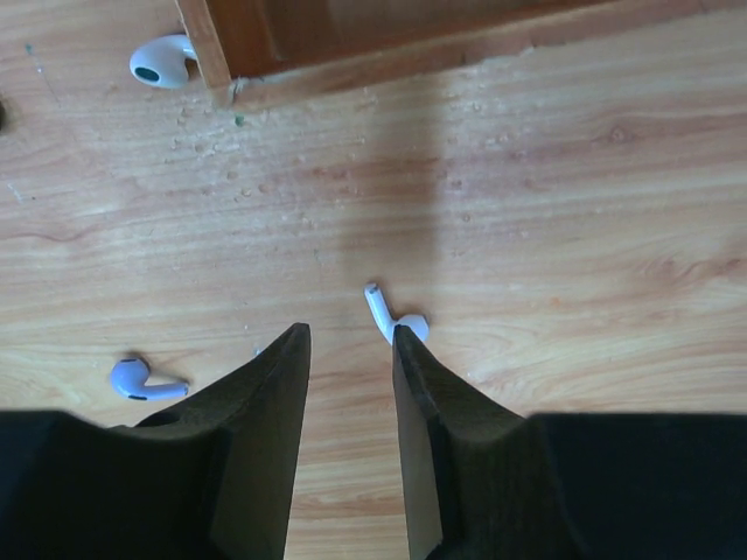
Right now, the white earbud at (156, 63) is 10.0cm from the gripper tips.
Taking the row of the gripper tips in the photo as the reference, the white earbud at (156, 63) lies above it.
